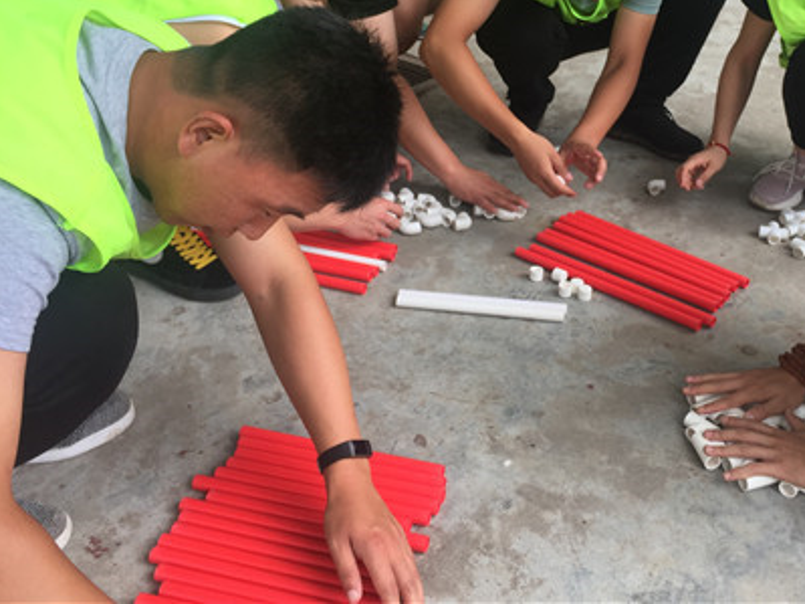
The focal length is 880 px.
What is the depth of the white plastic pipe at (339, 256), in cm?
244.9
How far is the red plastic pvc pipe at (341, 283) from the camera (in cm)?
235.9
